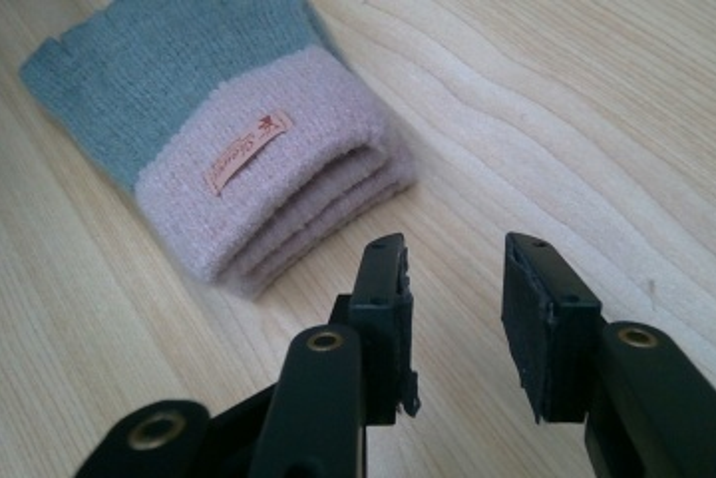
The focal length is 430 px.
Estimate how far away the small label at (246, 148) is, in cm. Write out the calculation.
Physical size ≈ 3.3 cm
Edges: (210, 182), (284, 113)
Apparent size = √((284 − 210)² + (182 − 113)²) = 101 px
Depth = focal length × physical size / apparent size = 430 × 3.3 / 101 = 14.0 cm
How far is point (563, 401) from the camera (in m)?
0.076
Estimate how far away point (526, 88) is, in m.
0.167
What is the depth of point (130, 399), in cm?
14.7
